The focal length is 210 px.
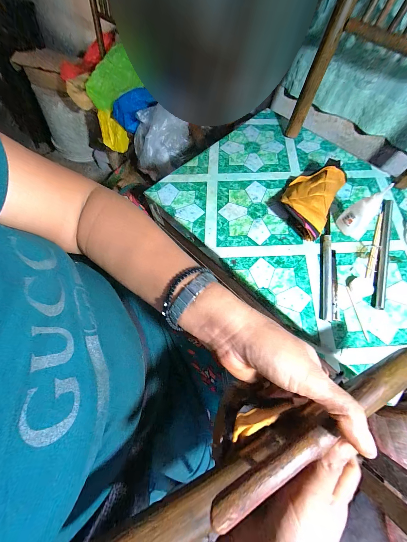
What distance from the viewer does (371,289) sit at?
342 mm

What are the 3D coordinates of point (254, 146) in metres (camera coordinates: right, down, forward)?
(0.115, -0.283, 0.466)

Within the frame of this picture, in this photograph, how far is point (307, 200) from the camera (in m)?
0.364

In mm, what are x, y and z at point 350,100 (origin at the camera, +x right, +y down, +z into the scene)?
(325, -376, 454)

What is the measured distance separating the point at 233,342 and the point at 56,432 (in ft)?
0.462

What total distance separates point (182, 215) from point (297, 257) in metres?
0.228

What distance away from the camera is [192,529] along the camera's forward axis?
14.9 centimetres

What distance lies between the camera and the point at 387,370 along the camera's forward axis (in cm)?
21.1

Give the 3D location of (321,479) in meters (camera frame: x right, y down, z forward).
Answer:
(0.087, 0.153, 0.151)

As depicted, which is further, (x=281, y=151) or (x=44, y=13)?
(x=44, y=13)

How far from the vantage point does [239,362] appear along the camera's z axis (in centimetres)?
17.6

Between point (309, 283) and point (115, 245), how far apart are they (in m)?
0.308

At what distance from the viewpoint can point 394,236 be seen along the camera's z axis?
1.250 ft

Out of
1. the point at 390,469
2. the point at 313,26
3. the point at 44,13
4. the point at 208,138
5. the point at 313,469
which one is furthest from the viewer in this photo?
the point at 44,13

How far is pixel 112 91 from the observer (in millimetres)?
693

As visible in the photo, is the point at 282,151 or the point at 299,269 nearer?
the point at 299,269

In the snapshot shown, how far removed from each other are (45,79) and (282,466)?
1459 mm

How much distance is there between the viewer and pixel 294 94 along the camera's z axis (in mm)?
512

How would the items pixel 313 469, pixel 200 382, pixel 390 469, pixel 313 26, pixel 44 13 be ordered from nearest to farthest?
pixel 313 469 < pixel 200 382 < pixel 313 26 < pixel 390 469 < pixel 44 13

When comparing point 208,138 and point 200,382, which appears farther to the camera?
point 208,138

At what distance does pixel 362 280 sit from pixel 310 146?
32.5 centimetres

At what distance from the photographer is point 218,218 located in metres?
0.397

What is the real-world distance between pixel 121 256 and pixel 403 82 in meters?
0.600
